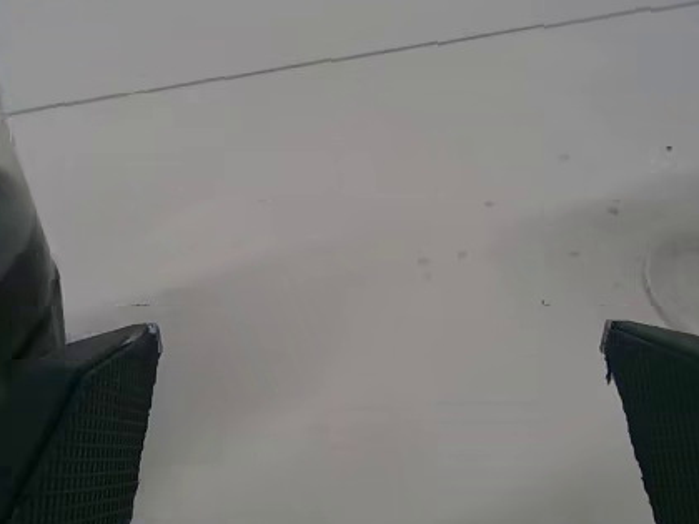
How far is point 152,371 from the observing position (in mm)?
99

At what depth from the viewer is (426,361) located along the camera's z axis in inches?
7.83

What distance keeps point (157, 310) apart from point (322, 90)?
15.9 cm

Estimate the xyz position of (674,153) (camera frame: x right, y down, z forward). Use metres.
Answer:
(0.146, -0.049, 0.299)

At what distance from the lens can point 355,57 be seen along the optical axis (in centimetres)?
34.8

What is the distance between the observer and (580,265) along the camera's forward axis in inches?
9.47

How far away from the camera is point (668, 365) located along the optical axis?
3.44 inches

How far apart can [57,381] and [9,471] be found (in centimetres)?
1.4

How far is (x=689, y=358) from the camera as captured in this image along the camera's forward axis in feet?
0.272

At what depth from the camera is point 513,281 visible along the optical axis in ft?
0.758

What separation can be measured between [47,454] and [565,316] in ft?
0.614

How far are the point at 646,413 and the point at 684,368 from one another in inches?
0.45

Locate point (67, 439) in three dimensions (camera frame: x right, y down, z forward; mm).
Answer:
(-30, 19, 68)

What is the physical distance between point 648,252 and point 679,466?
18.2cm

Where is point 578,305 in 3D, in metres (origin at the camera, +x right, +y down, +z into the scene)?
(0.078, 0.015, 0.225)

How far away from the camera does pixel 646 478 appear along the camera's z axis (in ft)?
0.297

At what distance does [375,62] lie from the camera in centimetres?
34.6
